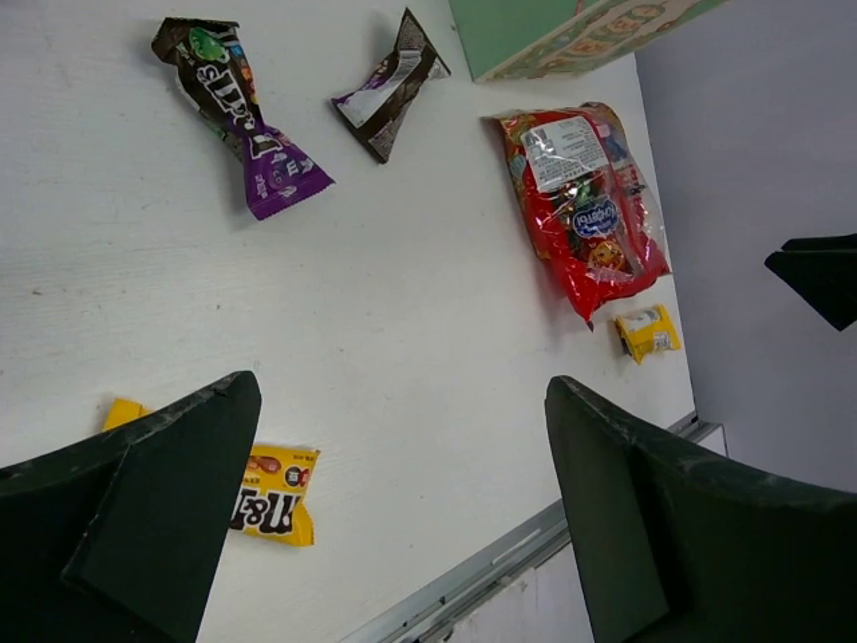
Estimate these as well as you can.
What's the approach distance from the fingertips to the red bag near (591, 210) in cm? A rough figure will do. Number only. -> 35
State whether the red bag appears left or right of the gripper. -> right
